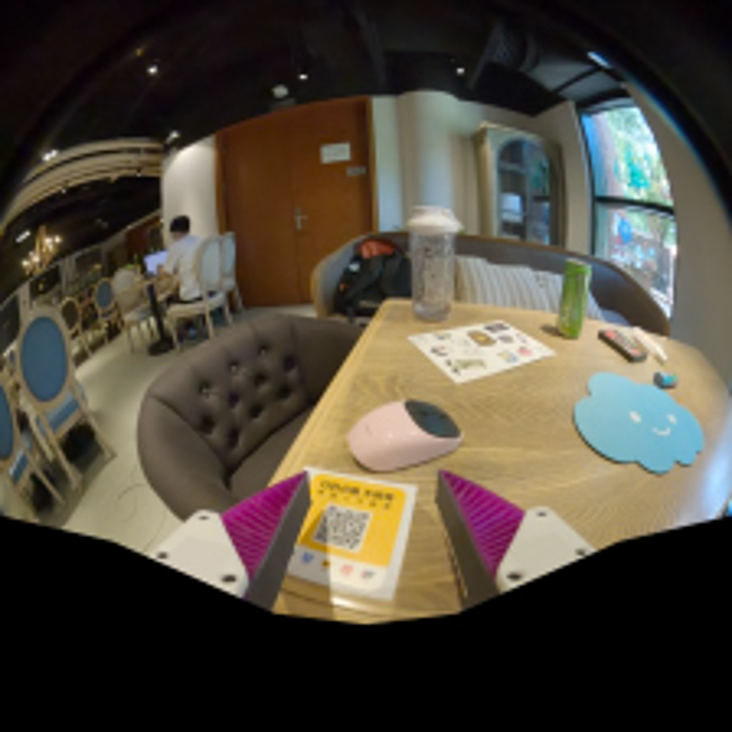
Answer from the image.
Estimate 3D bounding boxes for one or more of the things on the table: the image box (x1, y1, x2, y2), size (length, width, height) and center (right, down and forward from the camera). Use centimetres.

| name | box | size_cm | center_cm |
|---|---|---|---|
| pink computer mouse | [346, 399, 461, 471] | [9.4, 5.4, 3.5] | [3.4, 6.5, 25.0] |

